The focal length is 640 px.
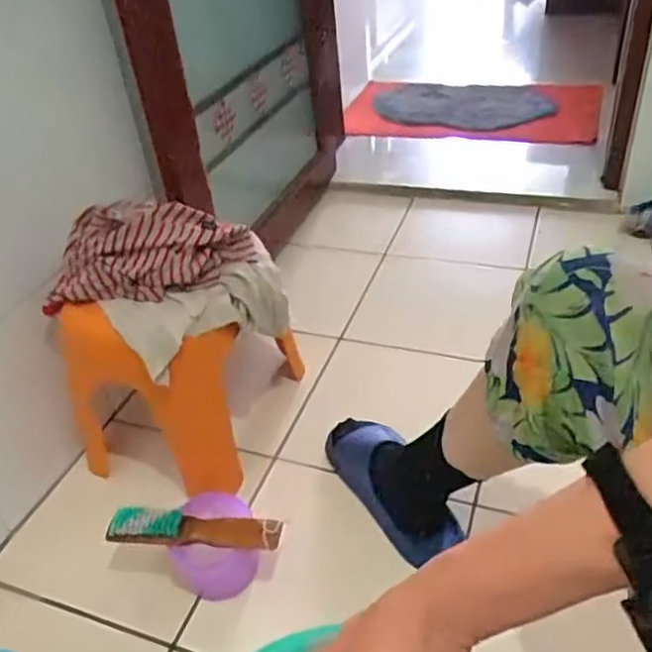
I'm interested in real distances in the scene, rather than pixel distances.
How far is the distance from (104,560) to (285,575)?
0.249 meters

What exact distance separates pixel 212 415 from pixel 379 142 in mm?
1132

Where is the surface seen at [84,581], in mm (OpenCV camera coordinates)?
(-317, 335, 845)

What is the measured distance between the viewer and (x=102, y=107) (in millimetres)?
987

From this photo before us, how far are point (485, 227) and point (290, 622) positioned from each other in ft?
2.987

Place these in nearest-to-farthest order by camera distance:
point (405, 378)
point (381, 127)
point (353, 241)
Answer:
point (405, 378)
point (353, 241)
point (381, 127)

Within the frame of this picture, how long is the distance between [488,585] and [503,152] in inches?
64.60

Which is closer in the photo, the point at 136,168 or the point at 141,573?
the point at 141,573

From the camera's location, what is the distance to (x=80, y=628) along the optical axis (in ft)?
2.638

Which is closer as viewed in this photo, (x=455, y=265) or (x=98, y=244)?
(x=98, y=244)

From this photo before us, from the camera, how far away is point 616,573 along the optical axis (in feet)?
1.102

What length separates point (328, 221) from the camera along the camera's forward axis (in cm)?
154.1

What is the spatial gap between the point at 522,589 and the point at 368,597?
0.549 meters

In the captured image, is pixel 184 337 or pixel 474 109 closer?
pixel 184 337

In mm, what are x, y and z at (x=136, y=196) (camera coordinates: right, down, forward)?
(-316, -216, 1073)

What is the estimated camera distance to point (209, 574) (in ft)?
2.686

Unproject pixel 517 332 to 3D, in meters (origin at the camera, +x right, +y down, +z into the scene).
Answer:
(0.170, 0.006, 0.570)

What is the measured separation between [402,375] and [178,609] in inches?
22.74

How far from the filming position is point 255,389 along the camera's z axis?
1142 millimetres

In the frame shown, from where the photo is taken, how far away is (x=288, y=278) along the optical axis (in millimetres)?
1387

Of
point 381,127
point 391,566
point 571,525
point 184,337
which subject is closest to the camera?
point 571,525

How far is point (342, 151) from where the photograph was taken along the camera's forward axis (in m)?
1.689

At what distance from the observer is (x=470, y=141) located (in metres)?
1.732
